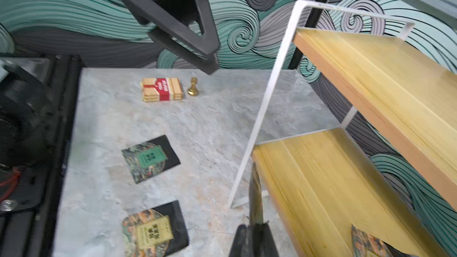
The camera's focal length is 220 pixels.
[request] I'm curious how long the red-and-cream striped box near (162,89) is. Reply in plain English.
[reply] About 3.8 in, I think.
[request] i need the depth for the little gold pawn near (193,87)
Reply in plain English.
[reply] 23.2 in or so.
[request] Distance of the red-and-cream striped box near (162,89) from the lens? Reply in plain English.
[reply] I'd estimate 22.2 in.
